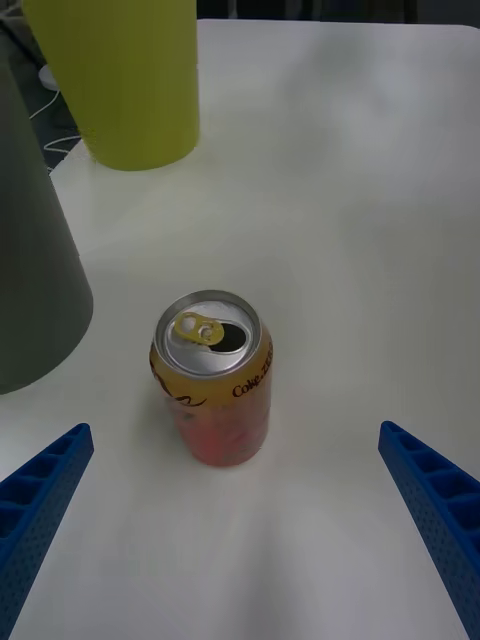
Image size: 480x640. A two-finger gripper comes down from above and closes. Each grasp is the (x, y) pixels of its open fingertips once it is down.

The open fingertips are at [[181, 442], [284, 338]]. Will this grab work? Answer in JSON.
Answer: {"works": true}

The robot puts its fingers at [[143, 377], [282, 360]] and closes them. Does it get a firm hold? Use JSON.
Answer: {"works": true}

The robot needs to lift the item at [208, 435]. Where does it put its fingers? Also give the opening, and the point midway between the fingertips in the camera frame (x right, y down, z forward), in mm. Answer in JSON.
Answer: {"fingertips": [[134, 382], [290, 353]], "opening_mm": 87, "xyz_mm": [-14, 25, 217]}

